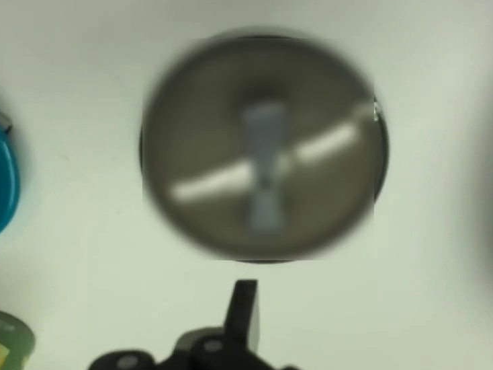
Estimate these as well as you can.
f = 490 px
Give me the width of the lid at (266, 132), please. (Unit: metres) about 0.114 metres
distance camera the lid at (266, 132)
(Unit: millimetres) about 223 millimetres
